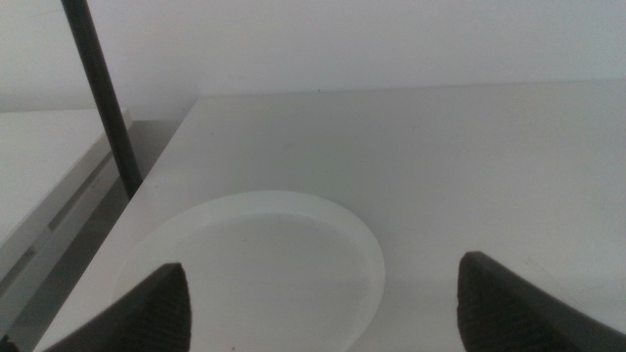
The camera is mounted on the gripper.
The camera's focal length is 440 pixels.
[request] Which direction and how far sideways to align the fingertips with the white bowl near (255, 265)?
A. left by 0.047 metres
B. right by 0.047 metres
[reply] A
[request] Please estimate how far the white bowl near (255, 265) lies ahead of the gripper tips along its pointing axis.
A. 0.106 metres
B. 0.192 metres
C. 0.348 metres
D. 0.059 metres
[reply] B
